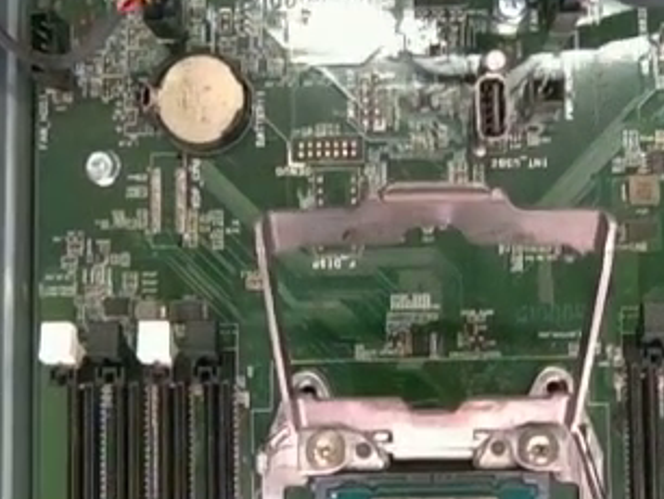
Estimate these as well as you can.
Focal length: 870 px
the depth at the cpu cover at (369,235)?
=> Looks like 19.5cm.
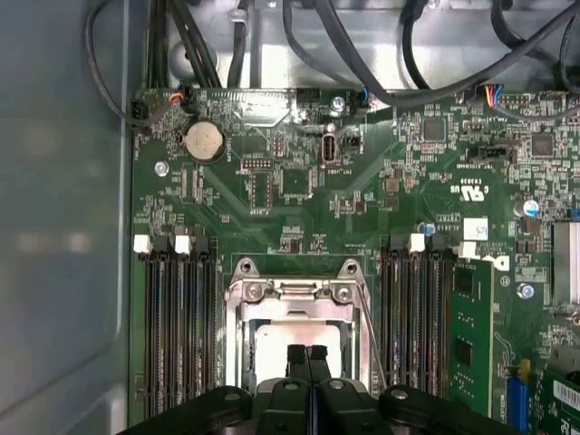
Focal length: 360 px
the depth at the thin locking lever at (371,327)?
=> Looks like 18.8cm.
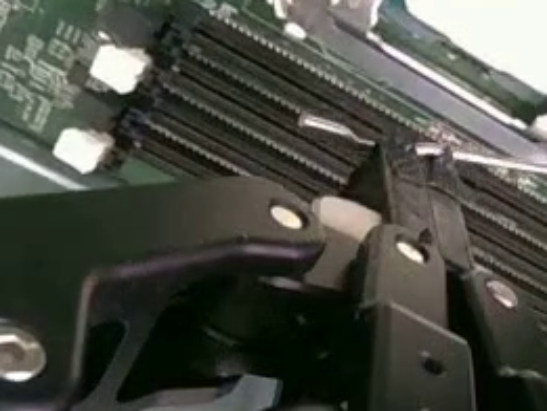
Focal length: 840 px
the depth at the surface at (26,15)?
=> Looks like 17.8cm.
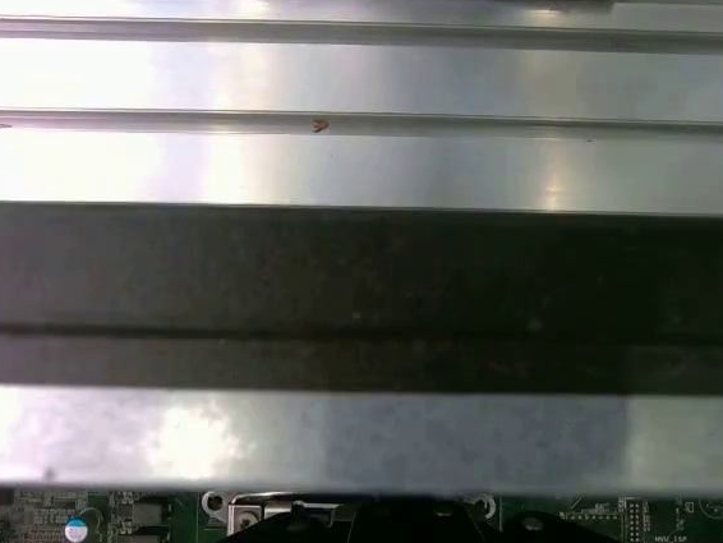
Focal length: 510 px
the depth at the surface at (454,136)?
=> Looks like 22.1cm.
